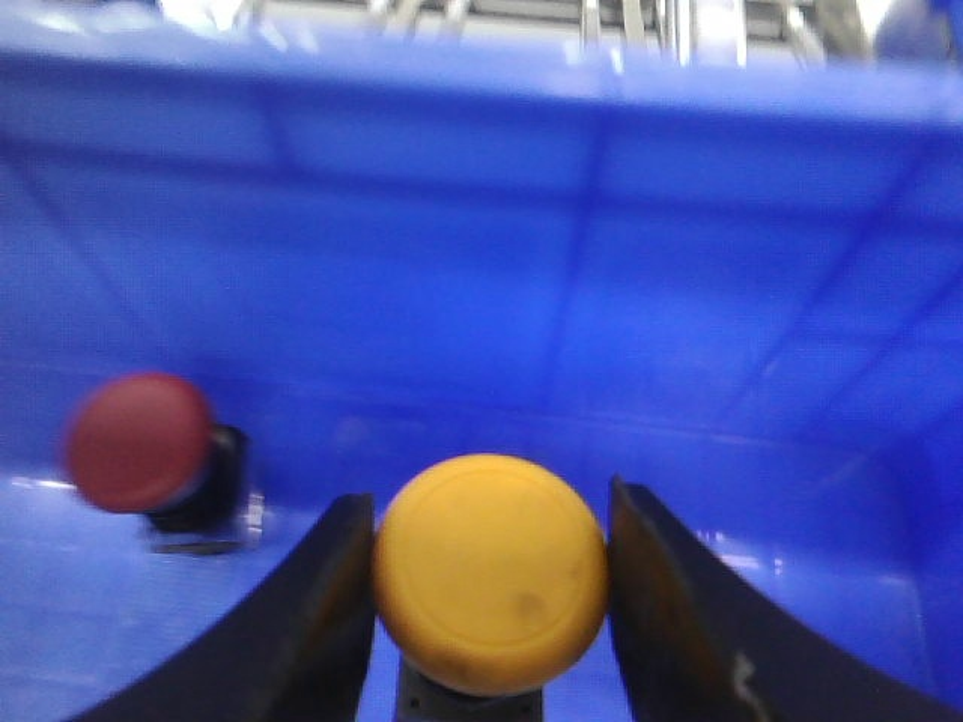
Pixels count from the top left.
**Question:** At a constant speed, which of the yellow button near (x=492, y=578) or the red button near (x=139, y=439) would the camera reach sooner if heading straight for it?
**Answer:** the yellow button

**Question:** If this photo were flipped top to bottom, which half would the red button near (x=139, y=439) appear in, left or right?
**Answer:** left

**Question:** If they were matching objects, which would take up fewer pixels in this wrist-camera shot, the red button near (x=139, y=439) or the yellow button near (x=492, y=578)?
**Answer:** the red button

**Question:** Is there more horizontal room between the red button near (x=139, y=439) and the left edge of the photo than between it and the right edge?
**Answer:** no

